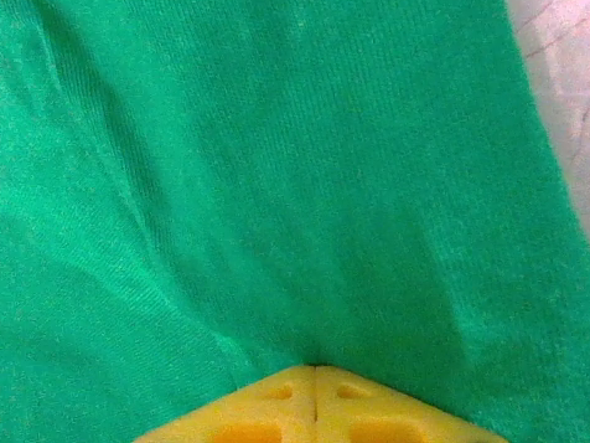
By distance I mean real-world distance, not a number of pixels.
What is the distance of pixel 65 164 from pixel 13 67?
0.03 m

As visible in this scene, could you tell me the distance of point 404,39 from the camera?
0.07m

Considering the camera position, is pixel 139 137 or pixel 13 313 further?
pixel 13 313

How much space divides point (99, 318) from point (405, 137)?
86 mm

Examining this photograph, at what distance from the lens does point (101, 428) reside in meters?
0.12

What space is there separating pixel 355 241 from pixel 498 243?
0.070ft

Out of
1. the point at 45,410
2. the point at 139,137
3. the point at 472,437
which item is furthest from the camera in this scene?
the point at 45,410

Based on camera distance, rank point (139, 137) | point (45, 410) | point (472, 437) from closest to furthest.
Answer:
point (472, 437)
point (139, 137)
point (45, 410)

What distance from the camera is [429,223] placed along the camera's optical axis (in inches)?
2.76

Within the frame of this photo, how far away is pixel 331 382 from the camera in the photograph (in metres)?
0.08

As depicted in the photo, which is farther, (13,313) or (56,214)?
(13,313)

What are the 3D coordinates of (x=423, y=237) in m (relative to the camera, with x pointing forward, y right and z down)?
(0.071, 0.019, 0.002)

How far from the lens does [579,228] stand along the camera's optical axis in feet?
0.20

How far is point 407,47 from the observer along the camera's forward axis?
0.07m

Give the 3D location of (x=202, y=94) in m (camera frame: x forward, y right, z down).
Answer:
(0.084, -0.016, -0.022)

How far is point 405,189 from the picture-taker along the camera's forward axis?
2.80 inches

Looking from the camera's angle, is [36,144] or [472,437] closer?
[472,437]

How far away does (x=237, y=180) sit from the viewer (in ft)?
0.28

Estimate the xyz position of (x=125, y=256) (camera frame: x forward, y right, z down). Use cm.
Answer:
(10.4, -3.6, 0.7)

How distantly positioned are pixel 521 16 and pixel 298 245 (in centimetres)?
4.7

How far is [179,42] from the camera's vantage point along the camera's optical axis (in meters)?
0.08
